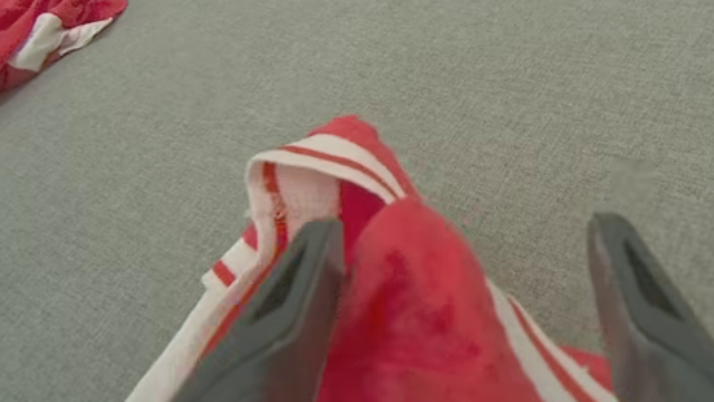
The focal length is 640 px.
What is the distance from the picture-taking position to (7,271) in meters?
0.305

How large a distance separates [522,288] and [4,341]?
0.208 meters

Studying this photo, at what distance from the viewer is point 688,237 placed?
173mm

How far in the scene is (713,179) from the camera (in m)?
0.183

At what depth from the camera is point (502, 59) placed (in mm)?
266

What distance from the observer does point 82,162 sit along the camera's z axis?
13.26 inches

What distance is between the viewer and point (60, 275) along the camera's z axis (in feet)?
0.937

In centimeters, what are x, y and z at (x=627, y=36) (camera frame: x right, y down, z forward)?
(11.1, -6.8, 24.7)

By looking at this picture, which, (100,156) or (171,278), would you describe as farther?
(100,156)

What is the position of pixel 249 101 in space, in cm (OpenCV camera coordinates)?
(-4.8, -4.6, 31.4)

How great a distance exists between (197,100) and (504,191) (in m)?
0.179

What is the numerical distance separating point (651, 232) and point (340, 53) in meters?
0.183

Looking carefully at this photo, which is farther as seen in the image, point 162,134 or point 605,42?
point 162,134

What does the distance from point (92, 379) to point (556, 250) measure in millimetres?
167

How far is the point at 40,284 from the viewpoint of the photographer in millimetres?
287

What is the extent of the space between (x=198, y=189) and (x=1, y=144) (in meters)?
0.166

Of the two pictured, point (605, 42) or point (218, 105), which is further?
point (218, 105)

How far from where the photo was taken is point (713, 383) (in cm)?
6.9

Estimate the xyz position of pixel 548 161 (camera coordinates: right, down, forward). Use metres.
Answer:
(0.067, -0.014, 0.215)

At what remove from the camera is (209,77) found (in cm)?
34.5

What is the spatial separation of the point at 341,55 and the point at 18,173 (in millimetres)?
175
